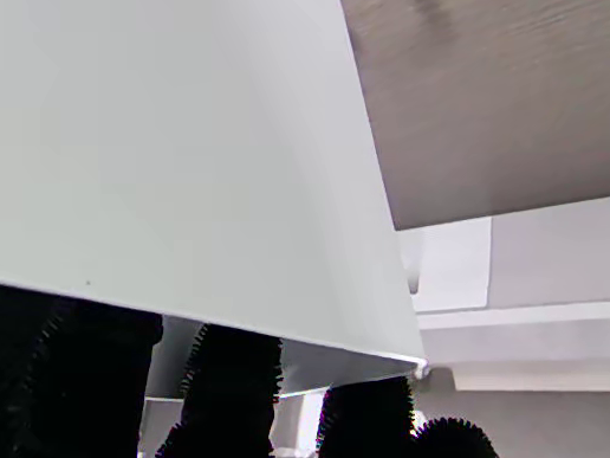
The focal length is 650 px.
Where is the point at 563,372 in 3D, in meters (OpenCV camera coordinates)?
(0.124, 0.072, 0.354)

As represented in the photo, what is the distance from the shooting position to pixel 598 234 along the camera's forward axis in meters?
0.379

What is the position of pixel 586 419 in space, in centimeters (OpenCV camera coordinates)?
(13.0, 9.1, 34.0)

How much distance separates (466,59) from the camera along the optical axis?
253 millimetres

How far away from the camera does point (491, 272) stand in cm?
40.1

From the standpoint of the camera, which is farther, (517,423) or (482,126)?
(517,423)

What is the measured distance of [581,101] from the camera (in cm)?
28.3

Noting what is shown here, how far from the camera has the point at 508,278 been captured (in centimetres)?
39.4

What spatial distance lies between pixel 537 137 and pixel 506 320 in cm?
11.2

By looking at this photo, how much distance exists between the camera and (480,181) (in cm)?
36.3

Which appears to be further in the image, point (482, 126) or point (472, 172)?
point (472, 172)

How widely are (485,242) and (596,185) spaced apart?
6.7 cm

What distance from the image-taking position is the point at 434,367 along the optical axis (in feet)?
1.281

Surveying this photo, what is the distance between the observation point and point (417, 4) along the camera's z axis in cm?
22.1

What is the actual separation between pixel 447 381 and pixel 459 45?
0.670ft

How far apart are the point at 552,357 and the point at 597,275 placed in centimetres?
4.9

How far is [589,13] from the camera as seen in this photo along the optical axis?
229 mm

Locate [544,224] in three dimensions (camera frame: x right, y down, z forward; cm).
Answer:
(12.8, -0.2, 39.7)

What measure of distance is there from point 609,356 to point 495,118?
0.443 feet

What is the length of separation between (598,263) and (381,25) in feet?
0.677
